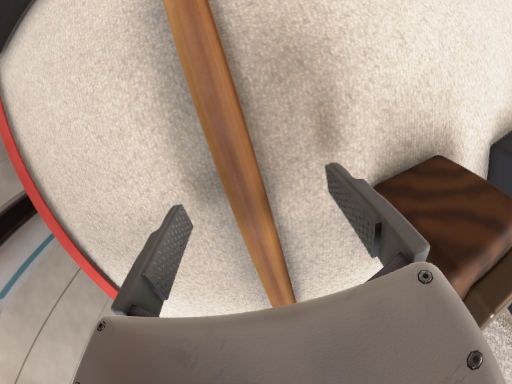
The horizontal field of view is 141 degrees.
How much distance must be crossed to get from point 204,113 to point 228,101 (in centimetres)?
1.7

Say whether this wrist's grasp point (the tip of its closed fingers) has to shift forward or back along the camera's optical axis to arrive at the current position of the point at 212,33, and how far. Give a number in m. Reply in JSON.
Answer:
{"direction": "back", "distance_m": 0.044}

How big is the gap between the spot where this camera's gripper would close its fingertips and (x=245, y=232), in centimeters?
3.4

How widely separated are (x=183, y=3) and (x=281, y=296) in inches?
10.53

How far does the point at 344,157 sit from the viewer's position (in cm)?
16.6

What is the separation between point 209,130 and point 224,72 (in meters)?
0.039

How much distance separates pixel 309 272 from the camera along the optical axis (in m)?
0.228

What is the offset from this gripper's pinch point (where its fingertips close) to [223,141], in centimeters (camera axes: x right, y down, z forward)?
(-2.0, -3.7, -1.6)

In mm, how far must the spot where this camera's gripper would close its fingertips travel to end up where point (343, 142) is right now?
88

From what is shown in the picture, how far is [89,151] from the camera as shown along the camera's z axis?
15.8cm

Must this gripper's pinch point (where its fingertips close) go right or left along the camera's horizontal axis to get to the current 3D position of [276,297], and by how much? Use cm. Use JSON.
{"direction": "right", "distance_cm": 2.3}

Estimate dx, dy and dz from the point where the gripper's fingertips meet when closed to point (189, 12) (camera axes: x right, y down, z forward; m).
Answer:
(-0.040, -0.116, -0.056)

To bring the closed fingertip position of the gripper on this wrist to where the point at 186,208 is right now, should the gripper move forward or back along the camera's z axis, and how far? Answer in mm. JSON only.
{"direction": "forward", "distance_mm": 41}

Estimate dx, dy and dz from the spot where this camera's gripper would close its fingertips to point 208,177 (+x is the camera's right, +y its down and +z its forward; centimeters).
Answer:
(-3.9, -1.7, 2.7)

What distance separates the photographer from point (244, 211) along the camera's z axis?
0.504 feet

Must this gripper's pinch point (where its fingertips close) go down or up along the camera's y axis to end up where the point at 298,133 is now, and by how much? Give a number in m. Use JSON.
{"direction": "up", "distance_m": 0.050}

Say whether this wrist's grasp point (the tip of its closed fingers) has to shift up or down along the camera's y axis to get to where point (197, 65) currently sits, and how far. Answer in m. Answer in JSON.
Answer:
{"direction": "up", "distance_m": 0.082}

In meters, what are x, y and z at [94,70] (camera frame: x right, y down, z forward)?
(-0.145, -0.109, 0.124)

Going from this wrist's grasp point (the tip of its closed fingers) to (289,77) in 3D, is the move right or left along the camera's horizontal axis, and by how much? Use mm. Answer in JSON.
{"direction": "right", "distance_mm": 26}

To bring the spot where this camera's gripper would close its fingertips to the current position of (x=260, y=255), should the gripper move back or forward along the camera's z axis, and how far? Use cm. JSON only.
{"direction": "forward", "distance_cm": 2.8}
